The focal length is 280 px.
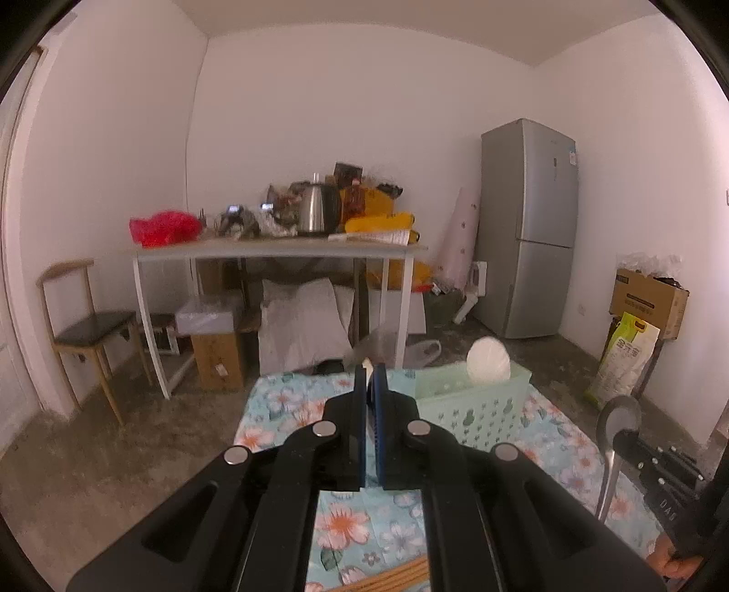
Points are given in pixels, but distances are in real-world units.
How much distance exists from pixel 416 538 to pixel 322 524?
0.104 meters

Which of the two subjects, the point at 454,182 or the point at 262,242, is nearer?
the point at 262,242

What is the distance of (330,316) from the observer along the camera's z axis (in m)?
1.522

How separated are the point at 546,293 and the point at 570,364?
0.571 m

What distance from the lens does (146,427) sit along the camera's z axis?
852 mm

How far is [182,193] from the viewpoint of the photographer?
1.878 metres

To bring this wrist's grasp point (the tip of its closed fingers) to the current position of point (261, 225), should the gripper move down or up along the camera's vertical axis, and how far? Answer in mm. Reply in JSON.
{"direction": "up", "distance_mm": 315}

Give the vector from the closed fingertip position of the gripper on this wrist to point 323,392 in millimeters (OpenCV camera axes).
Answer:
(-75, 123, 366)

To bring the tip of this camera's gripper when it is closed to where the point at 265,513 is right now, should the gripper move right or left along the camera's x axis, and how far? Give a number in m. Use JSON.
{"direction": "left", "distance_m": 0.022}

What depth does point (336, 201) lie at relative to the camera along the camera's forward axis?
0.997 metres

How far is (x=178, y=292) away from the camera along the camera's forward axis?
1.861m

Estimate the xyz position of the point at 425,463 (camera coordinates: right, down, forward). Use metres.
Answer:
(0.017, 0.043, 0.067)

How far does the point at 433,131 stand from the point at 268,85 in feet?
4.669

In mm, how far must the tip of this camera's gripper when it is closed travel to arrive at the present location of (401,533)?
240

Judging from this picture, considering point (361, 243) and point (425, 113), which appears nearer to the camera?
point (361, 243)

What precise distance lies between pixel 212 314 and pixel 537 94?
10.779 ft

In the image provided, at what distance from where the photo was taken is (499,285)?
6.283 feet

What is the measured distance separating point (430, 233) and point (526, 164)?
969 mm

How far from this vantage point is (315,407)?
1.479ft

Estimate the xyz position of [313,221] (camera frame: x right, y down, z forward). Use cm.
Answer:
(-19.8, -32.8, 103.0)

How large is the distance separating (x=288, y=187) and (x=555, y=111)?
2.519 meters

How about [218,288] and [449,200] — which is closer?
[218,288]

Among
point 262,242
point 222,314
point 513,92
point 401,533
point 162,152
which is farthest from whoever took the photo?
point 513,92

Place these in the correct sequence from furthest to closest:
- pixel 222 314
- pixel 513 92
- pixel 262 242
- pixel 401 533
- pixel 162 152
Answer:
pixel 513 92
pixel 162 152
pixel 222 314
pixel 262 242
pixel 401 533

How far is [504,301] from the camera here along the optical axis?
186.4cm

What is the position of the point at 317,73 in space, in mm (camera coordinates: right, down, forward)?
(-386, -1912, 1685)

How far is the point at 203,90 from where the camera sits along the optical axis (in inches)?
62.96
